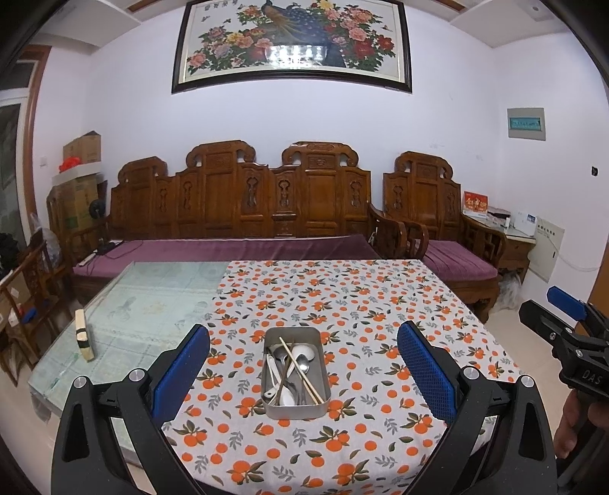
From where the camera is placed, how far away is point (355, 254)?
4.260ft

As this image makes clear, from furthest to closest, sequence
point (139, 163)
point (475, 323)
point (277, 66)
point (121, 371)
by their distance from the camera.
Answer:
point (139, 163)
point (277, 66)
point (475, 323)
point (121, 371)

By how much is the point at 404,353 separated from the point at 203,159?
172.2cm

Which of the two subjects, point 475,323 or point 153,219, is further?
point 153,219

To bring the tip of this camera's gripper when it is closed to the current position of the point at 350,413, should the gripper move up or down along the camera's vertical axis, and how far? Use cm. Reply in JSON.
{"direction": "down", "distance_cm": 25.2}

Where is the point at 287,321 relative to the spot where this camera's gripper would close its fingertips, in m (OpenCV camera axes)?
(-0.043, 0.134, 0.483)

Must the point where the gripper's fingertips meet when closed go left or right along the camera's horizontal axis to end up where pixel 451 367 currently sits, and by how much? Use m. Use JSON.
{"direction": "right", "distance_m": 0.058}

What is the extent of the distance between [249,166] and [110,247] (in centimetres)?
124.5

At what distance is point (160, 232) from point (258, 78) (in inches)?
52.48

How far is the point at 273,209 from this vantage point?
1.542 metres

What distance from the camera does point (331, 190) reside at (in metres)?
1.534

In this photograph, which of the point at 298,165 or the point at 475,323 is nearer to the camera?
the point at 475,323

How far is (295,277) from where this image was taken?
84.6 centimetres

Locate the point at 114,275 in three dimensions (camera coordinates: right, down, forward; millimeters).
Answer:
(-1078, 90, 1006)

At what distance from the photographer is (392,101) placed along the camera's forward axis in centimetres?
134.5

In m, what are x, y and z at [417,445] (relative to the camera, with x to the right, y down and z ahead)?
(0.199, 0.328, 0.277)

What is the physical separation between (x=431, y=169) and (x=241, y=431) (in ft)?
6.159

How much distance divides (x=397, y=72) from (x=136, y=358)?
84.30 inches

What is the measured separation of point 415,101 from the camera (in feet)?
4.368

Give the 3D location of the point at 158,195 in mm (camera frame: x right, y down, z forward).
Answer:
(-1108, -484, 1483)

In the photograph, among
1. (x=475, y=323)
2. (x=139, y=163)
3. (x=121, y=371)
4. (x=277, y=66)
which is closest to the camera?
(x=121, y=371)

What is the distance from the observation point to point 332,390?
0.416m

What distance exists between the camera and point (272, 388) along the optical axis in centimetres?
40.7

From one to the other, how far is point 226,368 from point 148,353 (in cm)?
22.6

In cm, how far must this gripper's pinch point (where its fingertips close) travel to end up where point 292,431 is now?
33.2

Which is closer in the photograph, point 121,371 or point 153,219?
point 121,371

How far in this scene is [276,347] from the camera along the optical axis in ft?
1.716
